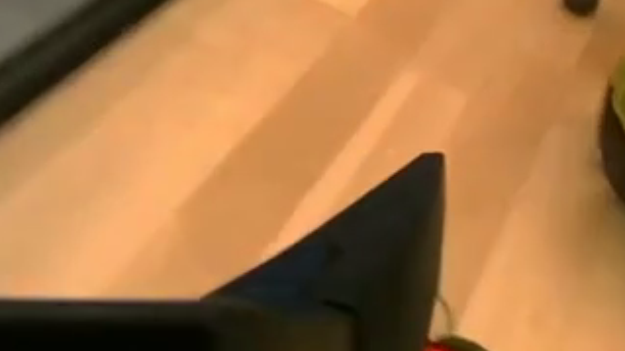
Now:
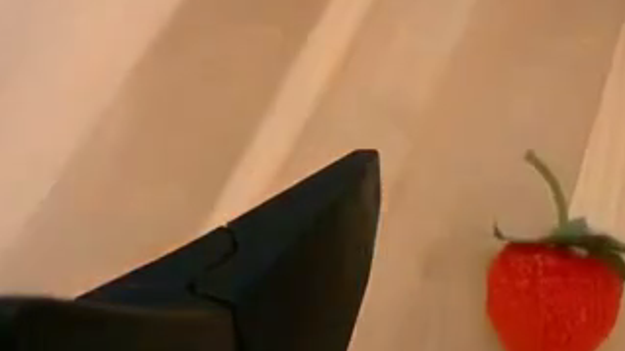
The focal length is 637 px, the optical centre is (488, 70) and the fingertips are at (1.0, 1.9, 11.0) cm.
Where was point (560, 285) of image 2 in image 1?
out of view
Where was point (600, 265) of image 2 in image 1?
out of view
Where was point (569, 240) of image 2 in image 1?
[452, 344]
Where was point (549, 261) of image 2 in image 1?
out of view
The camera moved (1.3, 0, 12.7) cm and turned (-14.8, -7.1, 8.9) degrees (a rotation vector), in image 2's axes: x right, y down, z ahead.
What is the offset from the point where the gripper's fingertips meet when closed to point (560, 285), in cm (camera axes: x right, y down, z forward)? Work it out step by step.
Same point in image 1: out of view, so can't triangulate
Depth: about 14.6 cm
Right of the camera = (x - centre x) * depth / focal length = (560 - 488) * 14.6 / 637 = 1.7 cm
Down from the camera = (y - centre y) * depth / focal length = (285 - 70) * 14.6 / 637 = 4.9 cm
Offset = (right, down, depth) - fingertips = (1.7, 4.9, 14.6) - (1.0, 1.9, 11.0) = (0.7, 3.0, 3.6) cm
If I closed now, would that point be between the fingertips? no
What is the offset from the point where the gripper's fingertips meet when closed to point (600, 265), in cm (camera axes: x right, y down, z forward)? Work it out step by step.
Same point in image 1: out of view, so can't triangulate
Depth: about 15.2 cm
Right of the camera = (x - centre x) * depth / focal length = (600 - 488) * 15.2 / 637 = 2.7 cm
Down from the camera = (y - centre y) * depth / focal length = (265 - 70) * 15.2 / 637 = 4.7 cm
Offset = (right, down, depth) - fingertips = (2.7, 4.7, 15.2) - (1.0, 1.9, 11.0) = (1.7, 2.8, 4.2) cm
If I closed now, would that point be between the fingertips? no
